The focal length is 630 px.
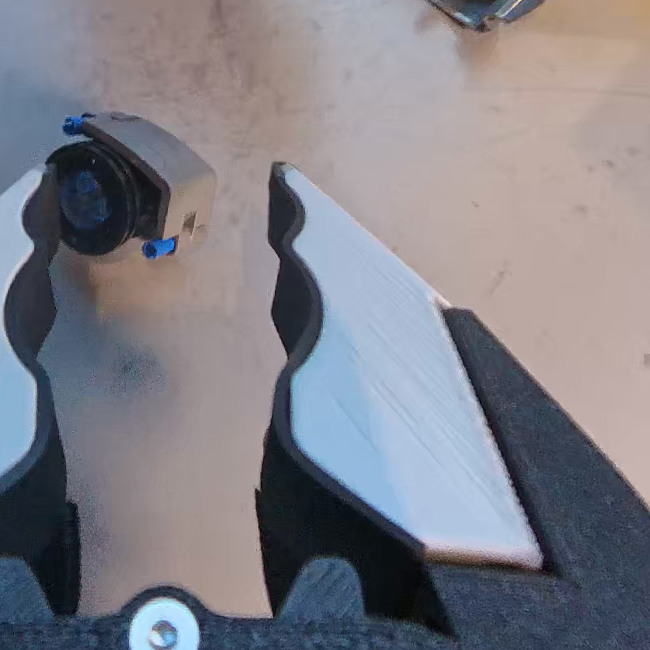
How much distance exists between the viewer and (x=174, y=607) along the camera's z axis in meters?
0.06

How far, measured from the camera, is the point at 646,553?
0.08m

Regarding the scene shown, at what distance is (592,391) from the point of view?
0.23 metres

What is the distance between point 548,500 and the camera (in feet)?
0.26

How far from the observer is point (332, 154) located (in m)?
0.21

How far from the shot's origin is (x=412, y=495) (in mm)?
74

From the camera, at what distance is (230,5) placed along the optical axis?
215mm

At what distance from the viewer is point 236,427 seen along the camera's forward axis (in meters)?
0.18

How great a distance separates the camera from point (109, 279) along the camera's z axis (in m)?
0.17
